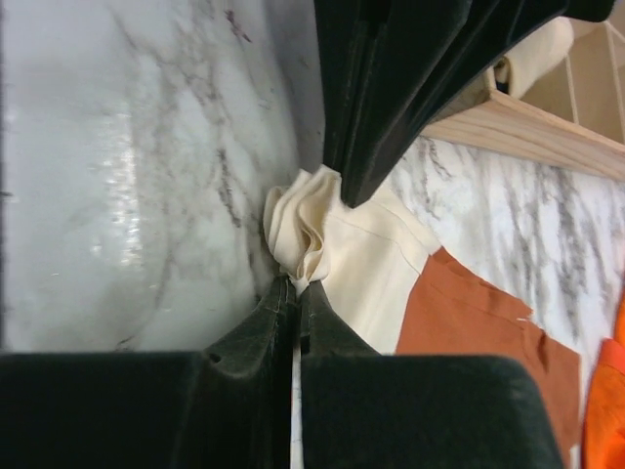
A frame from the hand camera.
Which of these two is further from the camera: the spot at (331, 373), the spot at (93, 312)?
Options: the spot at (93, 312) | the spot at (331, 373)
the spot at (93, 312)
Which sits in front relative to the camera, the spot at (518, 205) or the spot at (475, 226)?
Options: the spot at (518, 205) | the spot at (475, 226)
the spot at (475, 226)
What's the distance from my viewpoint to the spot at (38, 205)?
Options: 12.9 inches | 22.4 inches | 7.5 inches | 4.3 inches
4.3 inches
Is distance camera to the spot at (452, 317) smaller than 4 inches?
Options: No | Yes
No
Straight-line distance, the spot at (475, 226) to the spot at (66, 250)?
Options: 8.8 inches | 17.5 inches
8.8 inches
